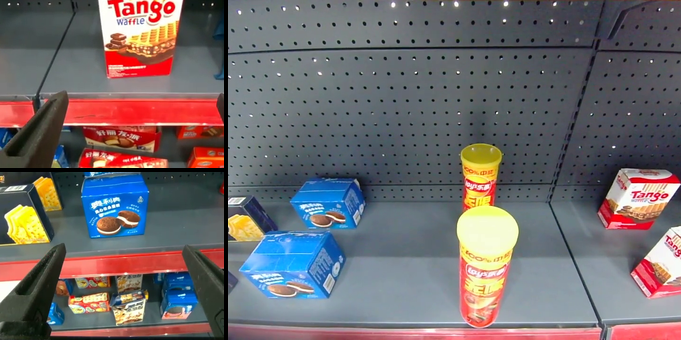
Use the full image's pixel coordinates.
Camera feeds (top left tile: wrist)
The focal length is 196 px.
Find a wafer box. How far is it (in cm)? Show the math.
Pixel: (140, 36)
Opposite edges: (103, 37), (176, 37)
Size in pixels = 176 - 103 = 73 px
Actual size ≈ 10.1 cm
Depth = focal length * actual size / size in pixels = 196 * 10.1 / 73 = 27.1 cm
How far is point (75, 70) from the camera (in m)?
0.331
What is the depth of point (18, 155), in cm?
7.9
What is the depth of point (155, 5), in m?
0.236
